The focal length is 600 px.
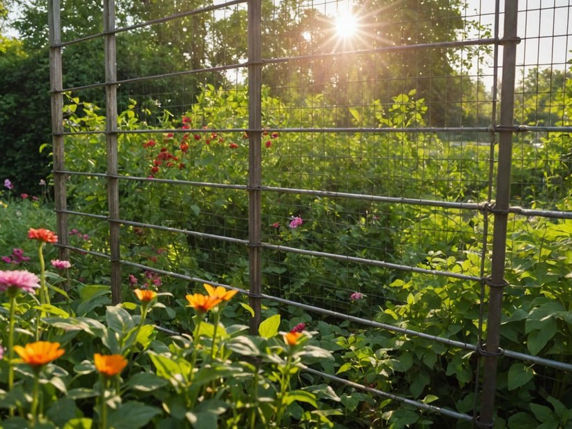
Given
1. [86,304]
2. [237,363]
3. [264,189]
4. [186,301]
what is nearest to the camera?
[237,363]

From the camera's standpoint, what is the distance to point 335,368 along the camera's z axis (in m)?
2.62

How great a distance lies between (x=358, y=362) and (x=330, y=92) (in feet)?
3.99

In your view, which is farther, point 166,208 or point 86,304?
point 166,208

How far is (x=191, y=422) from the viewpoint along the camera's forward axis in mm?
1275

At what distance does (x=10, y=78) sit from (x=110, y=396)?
910 centimetres

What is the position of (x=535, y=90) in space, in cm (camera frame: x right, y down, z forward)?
(81, -40, 201)

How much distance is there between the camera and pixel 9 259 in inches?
138

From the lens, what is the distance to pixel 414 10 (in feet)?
8.69

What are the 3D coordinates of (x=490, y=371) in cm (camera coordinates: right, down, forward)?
(60, 46, 181)

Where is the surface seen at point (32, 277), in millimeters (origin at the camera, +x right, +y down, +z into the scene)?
(-572, 142, 1332)

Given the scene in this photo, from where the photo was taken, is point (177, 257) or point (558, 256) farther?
point (177, 257)

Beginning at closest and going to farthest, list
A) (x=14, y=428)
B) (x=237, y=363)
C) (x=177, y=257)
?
(x=14, y=428) → (x=237, y=363) → (x=177, y=257)

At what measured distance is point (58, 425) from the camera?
1240mm

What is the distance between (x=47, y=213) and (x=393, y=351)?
5.18 meters

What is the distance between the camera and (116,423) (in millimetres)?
1143

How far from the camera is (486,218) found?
175 centimetres

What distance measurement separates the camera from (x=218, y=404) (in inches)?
51.5

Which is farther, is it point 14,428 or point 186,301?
point 186,301

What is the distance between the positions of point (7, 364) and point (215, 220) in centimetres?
238

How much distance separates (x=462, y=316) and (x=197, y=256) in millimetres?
1831

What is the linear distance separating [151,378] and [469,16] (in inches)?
54.8

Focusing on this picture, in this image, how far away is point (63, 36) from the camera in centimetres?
1053
